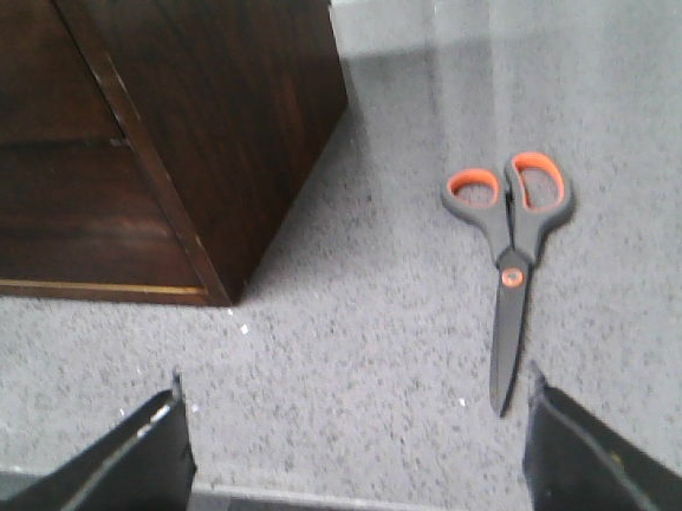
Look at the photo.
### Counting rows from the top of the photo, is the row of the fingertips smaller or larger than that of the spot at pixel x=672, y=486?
smaller

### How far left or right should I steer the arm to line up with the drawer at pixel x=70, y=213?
left 15.6 cm

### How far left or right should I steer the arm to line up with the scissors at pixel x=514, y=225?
right 9.3 cm

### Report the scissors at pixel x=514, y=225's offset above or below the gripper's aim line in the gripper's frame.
down 2.3 cm

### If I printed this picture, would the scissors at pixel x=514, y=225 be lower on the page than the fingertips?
no

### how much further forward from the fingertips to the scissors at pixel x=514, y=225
about 22.7 cm

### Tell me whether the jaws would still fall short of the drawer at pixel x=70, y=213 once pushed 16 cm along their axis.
yes

